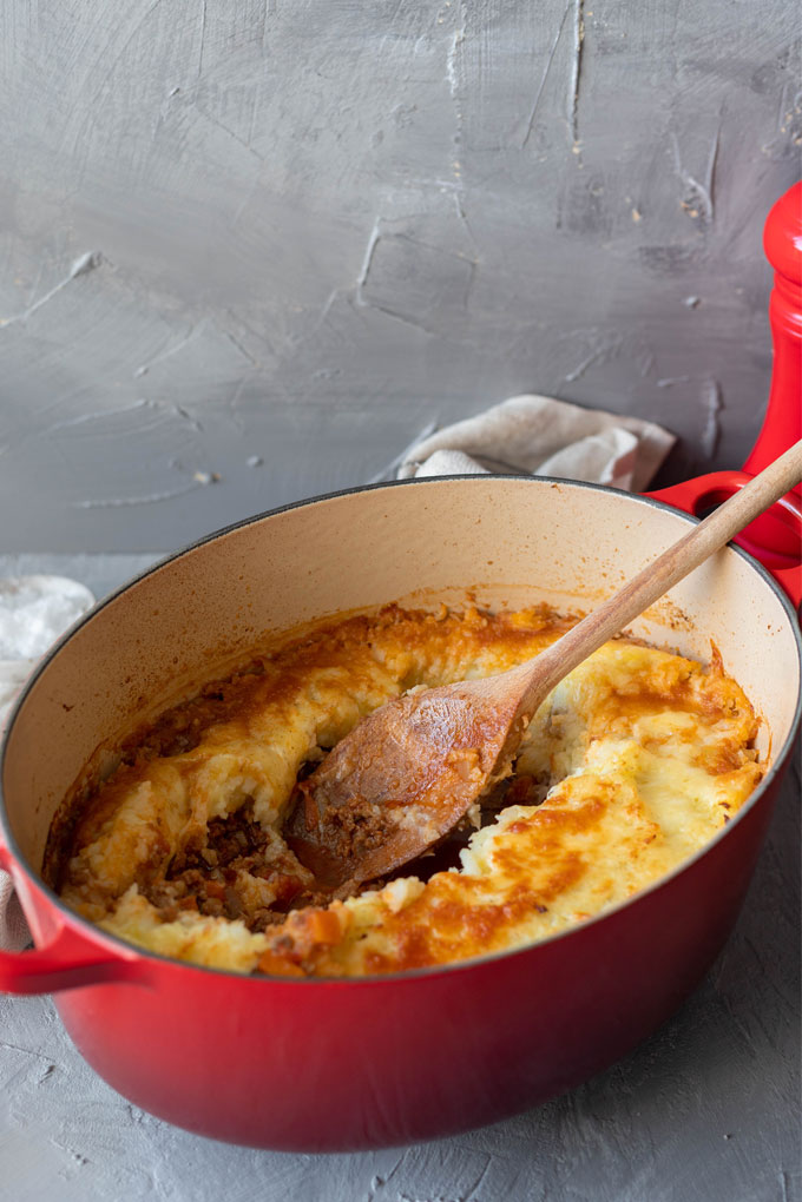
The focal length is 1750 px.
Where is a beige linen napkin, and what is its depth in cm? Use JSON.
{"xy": [545, 444], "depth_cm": 83.1}
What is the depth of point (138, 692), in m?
0.687
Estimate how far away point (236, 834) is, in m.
0.660
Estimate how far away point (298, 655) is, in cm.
72.4
